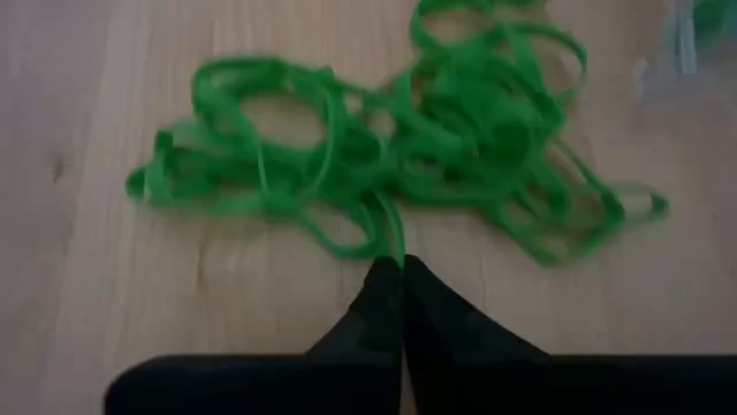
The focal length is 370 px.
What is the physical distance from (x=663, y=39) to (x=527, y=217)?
0.09 meters

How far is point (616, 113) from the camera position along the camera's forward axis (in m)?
0.12

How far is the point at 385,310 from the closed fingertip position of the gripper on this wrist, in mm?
37

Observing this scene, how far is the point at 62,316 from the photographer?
0.11m

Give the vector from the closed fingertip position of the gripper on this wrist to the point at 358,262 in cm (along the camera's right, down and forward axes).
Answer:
(-1.4, -0.4, 0.1)

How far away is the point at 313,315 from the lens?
0.11m

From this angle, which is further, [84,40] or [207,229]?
[84,40]

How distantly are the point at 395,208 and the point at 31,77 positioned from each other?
0.14 meters

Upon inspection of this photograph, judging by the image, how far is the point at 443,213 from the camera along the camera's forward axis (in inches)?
4.52

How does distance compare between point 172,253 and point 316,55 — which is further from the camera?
point 316,55

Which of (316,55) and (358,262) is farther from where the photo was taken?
(316,55)

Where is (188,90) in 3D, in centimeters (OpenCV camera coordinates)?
(-6.4, -4.2, 13.1)

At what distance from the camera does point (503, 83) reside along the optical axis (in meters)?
0.12

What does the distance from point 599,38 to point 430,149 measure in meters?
0.08

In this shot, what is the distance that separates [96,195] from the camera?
0.12m

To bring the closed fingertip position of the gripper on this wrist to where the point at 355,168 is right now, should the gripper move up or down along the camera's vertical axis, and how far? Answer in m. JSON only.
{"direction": "up", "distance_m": 0.032}

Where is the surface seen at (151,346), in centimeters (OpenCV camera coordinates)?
(-6.3, 3.9, 10.6)

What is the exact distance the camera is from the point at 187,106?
12.9 centimetres

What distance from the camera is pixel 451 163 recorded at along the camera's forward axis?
11.4 centimetres

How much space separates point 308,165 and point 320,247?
0.083 ft

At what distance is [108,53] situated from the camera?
0.448 ft

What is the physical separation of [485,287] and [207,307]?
0.08m

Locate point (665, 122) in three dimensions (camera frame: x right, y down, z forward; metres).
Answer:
(0.096, -0.029, 0.121)

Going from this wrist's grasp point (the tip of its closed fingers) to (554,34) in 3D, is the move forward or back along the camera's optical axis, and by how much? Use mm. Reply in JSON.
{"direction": "forward", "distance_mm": 21}
